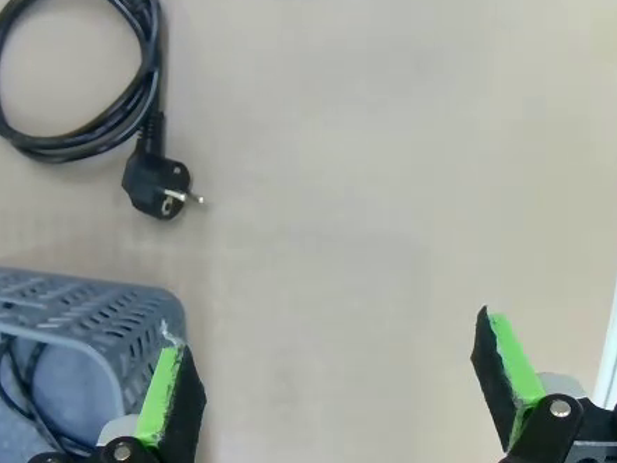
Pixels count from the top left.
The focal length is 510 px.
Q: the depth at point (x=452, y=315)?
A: 32.4 centimeters.
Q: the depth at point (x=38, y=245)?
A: 34.3 centimeters.
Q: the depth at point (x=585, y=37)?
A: 28.7 centimeters.
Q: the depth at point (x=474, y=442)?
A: 33.9 centimeters.
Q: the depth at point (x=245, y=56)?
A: 30.9 centimeters.
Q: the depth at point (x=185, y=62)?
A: 31.3 centimeters.
